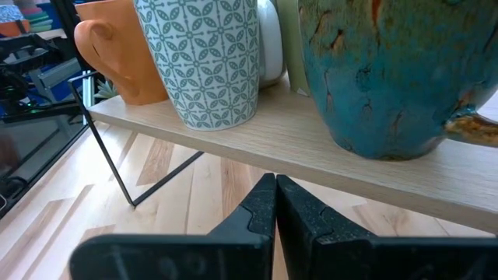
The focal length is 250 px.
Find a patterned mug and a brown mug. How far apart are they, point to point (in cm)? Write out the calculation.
Patterned mug: pixel (201, 32), depth ~ 13.6 cm
Brown mug: pixel (111, 43), depth ~ 20.0 cm
Gap in the image plane ~ 8.6 cm
Depth gap = 20.0 - 13.6 = 6.4 cm
Total distance = sqrt(gap in the image plane**2 + depth gap**2) = sqrt(8.6**2 + 6.4**2) = 10.7 cm
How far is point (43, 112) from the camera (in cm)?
73.1
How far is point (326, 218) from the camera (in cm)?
6.6
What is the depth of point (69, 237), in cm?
30.7
